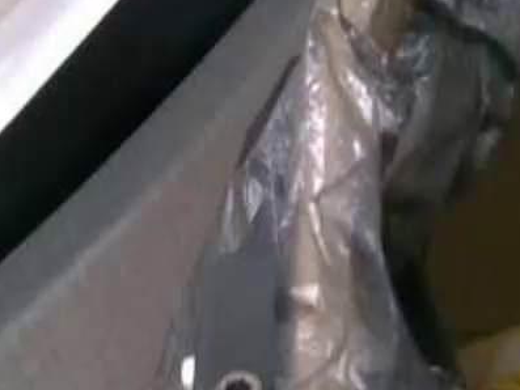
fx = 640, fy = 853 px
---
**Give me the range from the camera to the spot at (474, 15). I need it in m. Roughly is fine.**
0.13 m

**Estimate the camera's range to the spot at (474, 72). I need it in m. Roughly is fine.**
0.14 m

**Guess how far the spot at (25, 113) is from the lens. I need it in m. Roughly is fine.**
0.37 m

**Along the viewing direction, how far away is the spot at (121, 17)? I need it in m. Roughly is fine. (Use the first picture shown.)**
0.38 m

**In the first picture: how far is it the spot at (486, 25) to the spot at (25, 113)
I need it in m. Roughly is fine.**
0.30 m

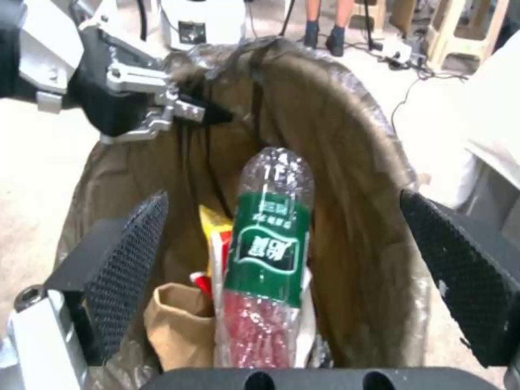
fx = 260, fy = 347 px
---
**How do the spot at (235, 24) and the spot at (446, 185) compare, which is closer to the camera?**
the spot at (446, 185)

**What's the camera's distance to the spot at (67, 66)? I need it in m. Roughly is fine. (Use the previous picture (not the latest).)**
0.37 m

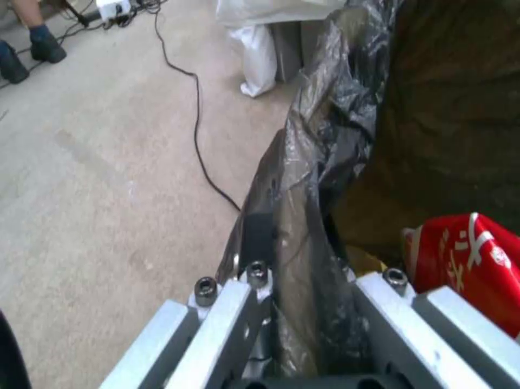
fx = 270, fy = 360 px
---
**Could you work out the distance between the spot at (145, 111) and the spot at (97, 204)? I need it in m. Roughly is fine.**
0.35 m

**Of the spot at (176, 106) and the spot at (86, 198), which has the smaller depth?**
the spot at (86, 198)

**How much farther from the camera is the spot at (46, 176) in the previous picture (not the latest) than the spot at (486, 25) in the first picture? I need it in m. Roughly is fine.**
0.77 m

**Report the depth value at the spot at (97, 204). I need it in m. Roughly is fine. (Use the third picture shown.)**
0.79 m

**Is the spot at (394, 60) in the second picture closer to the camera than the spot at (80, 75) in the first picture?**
no

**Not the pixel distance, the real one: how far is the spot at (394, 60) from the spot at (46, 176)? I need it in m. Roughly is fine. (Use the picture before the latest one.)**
1.90 m

